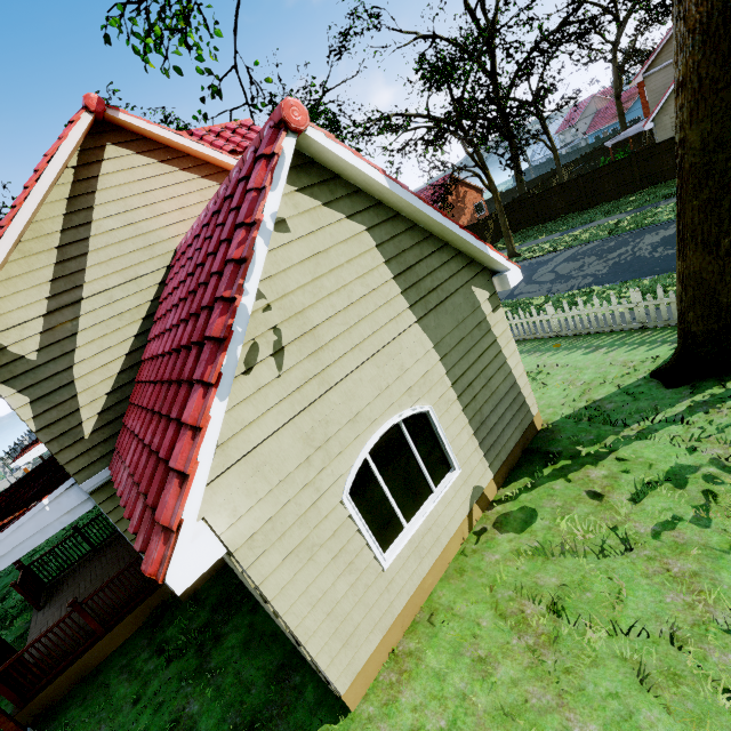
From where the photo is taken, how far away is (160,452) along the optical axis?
3.84 metres

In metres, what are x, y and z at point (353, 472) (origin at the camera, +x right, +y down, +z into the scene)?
(-0.15, 1.38, 4.71)

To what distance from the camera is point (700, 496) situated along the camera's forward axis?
5008 mm

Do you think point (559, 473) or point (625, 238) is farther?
point (625, 238)

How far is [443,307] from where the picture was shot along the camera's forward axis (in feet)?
19.5

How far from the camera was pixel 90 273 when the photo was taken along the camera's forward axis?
23.4ft

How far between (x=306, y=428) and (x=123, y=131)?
25.4 feet

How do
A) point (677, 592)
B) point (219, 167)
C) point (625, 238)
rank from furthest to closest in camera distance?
point (625, 238) → point (219, 167) → point (677, 592)

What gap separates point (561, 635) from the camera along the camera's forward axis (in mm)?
4316

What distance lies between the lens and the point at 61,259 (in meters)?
6.86

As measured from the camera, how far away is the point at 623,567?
466cm

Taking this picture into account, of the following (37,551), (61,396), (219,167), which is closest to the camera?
(61,396)

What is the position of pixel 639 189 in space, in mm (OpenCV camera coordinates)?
(17179, -11082, 22953)

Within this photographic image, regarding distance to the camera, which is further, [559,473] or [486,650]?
[559,473]

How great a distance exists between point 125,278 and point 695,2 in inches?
406

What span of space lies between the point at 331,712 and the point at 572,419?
639cm

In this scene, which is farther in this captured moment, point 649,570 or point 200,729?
point 200,729

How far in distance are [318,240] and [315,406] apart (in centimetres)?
205

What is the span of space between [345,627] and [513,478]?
394 cm

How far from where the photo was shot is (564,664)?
407 centimetres

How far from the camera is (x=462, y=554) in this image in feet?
19.2

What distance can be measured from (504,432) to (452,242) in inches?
141

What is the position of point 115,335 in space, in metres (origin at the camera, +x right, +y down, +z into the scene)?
(-5.02, -0.61, 7.36)
